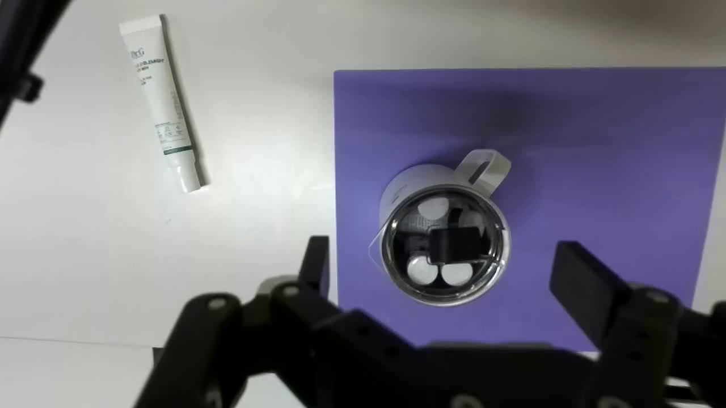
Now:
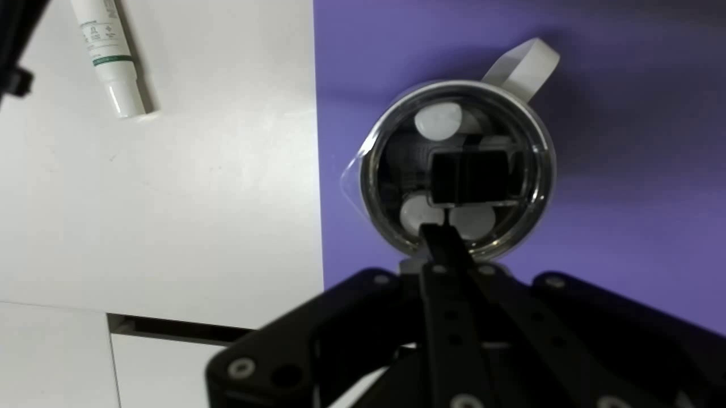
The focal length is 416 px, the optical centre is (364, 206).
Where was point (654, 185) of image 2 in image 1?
[583, 236]
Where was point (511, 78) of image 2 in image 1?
[480, 179]
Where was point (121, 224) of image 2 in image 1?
[172, 273]
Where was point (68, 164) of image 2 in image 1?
[131, 226]
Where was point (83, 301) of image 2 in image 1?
[133, 337]
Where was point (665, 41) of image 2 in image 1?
[584, 138]
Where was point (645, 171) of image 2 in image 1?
[577, 227]
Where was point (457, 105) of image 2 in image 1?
[445, 199]
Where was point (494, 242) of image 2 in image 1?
[472, 288]
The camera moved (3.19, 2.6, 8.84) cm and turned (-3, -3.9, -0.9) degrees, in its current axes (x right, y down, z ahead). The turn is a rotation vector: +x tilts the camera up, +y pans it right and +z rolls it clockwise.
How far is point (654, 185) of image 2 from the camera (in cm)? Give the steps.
Match in image 1: (583, 236)
Lens distortion: small
With the camera's turn undone = (583, 236) rotated by (3, 3.9, 0.9) degrees = (620, 219)
Parallax in x = 620 - 654 = -34 px
Pixels from centre = 620 - 364 = 256 px
Depth = (focal length · move right - pixels from centre · move ahead) / parallax = (416 · 3.19 - 256 · 8.84) / (-34) = (1327.04 - 2263.04) / (-34) = -936 / (-34) = 27.5 cm
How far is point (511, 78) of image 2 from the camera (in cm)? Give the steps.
Match in image 1: (480, 179)
Lens distortion: small
With the camera's turn undone = (480, 179) rotated by (3, 3.9, 0.9) degrees = (512, 158)
Parallax in y = 158 - 78 = 80 px
Pixels from centre = 158 - 206 = -48 px
Depth = (focal length · move down - pixels from centre · move ahead) / parallax = (416 · 2.6 - (-48) · 8.84) / 80 = (1081.6 - (-424.32)) / 80 = 1505.92 / 80 = 18.8 cm
